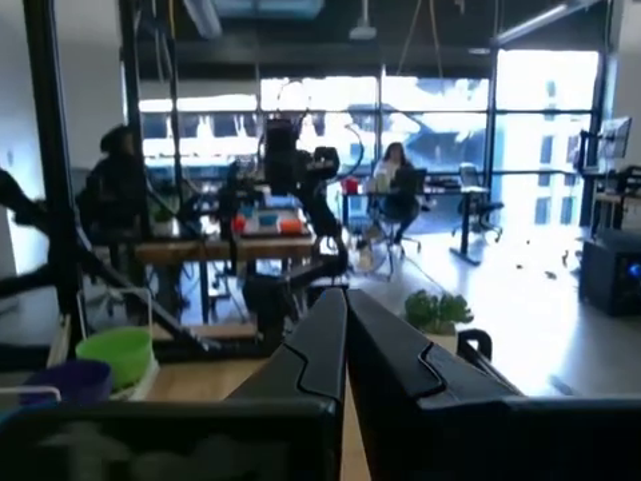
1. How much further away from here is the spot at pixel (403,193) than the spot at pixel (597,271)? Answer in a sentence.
It's 0.86 meters farther away.
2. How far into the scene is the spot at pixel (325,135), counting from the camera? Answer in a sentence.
The depth is 4.88 meters.
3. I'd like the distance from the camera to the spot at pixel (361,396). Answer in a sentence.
I'd say 0.09 meters.
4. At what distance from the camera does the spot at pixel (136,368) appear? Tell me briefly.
Looks like 0.72 meters.
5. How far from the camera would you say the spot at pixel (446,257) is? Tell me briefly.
Close to 4.89 meters.
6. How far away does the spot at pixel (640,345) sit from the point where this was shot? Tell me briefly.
Approximately 2.74 meters.
